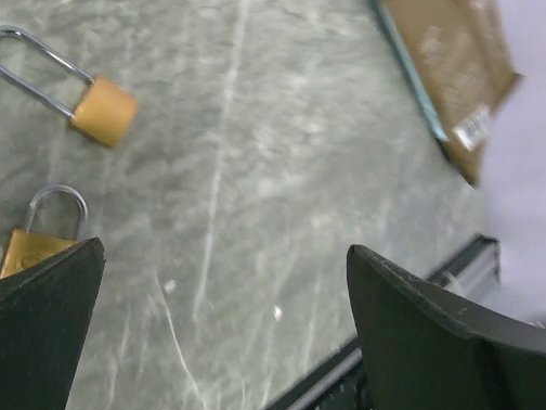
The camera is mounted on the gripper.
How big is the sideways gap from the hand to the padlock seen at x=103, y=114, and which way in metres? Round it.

left 0.06

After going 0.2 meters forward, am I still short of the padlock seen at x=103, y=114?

no

